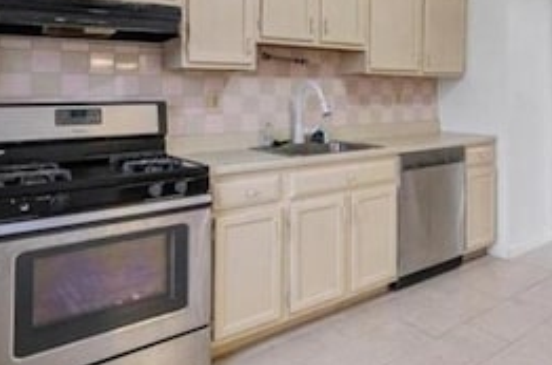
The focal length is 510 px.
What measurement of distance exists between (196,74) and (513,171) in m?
2.46

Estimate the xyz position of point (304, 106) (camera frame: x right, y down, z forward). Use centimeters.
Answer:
(22, -54, 361)

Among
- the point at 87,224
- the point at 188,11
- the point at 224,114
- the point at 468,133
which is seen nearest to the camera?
the point at 87,224

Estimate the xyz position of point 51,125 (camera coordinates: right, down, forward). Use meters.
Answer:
(-0.99, -0.31, 2.81)

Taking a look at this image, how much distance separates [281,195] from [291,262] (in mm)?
379

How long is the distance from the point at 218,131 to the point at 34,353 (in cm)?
144

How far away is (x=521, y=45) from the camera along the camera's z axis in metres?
3.68

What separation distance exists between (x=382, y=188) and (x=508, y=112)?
134 cm

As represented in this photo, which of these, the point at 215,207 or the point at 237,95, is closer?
the point at 215,207

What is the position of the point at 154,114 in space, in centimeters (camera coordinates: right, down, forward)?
(-60, -39, 305)

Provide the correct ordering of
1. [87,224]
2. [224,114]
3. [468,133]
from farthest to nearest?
[468,133], [224,114], [87,224]

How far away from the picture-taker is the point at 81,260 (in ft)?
7.95

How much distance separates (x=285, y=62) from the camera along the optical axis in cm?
354

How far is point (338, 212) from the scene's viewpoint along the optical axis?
313cm

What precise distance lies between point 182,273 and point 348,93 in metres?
1.83

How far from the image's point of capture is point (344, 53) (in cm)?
366

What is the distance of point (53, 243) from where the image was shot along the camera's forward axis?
235cm

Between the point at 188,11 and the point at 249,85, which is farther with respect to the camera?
the point at 249,85

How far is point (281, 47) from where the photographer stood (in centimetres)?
347

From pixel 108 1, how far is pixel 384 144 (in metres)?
1.92

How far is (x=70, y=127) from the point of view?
112 inches

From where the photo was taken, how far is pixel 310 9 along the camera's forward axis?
125 inches

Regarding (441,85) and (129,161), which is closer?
(129,161)
